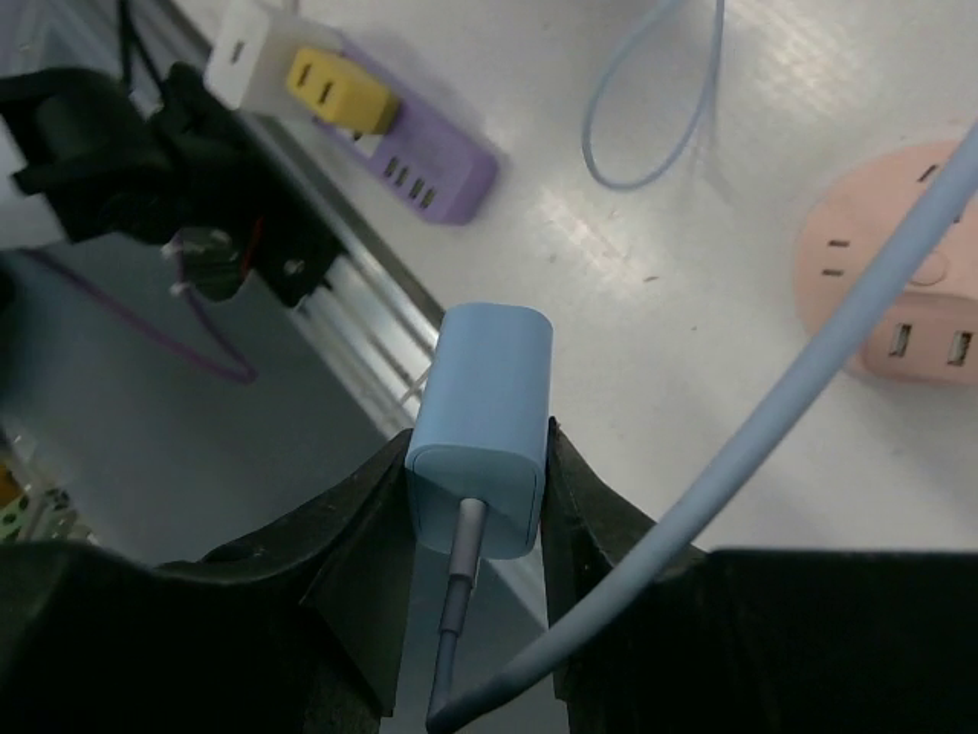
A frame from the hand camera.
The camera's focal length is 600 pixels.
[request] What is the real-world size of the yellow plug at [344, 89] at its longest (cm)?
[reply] 5.8
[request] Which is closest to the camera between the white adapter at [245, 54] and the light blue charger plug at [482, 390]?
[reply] light blue charger plug
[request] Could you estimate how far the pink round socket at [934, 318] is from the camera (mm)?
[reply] 209
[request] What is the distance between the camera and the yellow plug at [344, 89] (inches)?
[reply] 12.0
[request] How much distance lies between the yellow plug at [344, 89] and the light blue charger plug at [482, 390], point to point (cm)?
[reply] 24.6
